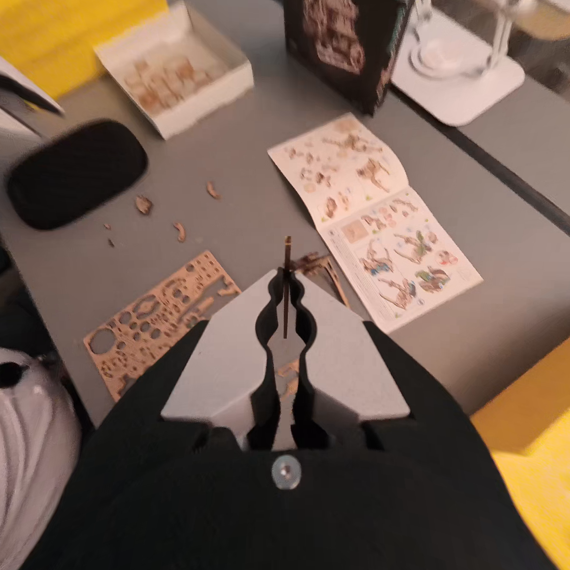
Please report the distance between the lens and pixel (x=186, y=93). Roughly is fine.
Close to 17 inches.

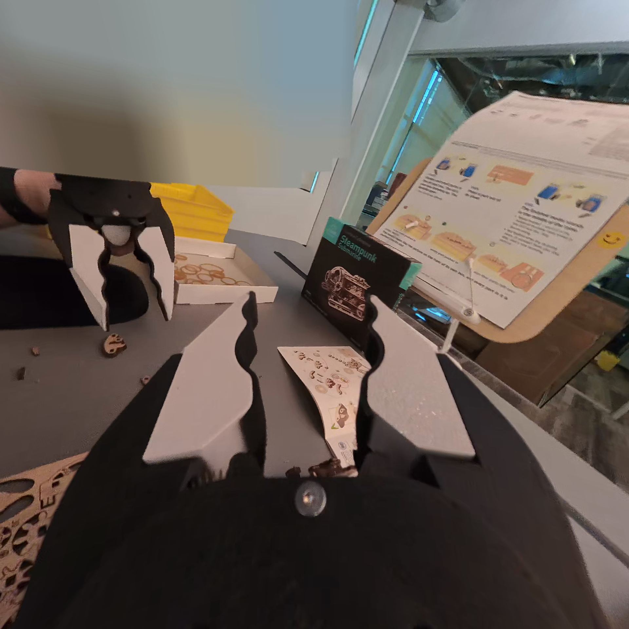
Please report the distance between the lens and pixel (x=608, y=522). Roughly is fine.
Close to 13 inches.

